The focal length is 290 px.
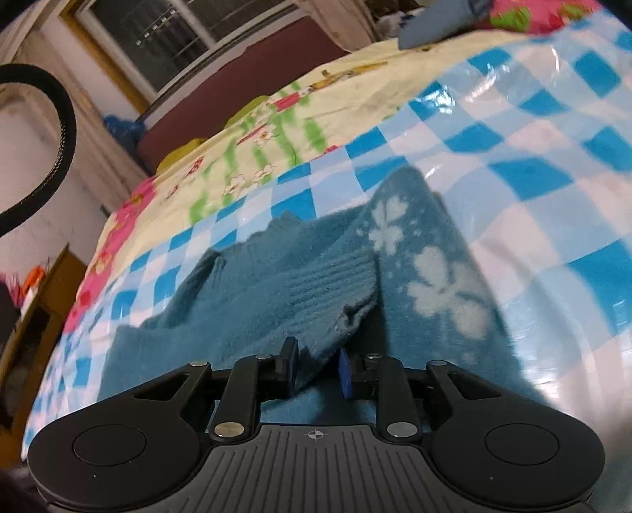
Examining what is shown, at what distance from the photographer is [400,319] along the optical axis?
5.78 inches

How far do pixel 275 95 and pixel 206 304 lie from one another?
824 mm

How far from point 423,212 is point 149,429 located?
17.4 centimetres

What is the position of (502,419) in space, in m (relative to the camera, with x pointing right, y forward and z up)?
(0.044, 0.053, -0.035)

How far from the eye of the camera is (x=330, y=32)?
1.330 metres

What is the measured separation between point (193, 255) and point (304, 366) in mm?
314

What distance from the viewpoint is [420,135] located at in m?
0.307

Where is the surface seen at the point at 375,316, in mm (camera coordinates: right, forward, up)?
(31, 158, -23)

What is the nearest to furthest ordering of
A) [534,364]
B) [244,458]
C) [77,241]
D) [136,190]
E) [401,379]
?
[244,458], [401,379], [534,364], [136,190], [77,241]

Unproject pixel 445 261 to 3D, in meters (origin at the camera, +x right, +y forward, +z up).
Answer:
(0.065, 0.141, 0.006)

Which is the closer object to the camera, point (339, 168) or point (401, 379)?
point (401, 379)

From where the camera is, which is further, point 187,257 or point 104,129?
point 104,129

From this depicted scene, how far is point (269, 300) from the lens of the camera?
0.207m

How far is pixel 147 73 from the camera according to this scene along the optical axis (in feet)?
5.218

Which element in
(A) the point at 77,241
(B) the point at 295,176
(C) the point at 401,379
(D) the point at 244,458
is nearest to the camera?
(D) the point at 244,458

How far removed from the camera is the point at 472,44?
0.308 metres

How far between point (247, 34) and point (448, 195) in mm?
2021

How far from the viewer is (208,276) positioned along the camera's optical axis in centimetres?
31.6

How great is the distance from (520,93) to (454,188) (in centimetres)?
19.3

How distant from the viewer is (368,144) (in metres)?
0.354

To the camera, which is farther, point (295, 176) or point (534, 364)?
point (295, 176)

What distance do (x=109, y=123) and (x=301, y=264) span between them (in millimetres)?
2357

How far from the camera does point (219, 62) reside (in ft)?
5.021
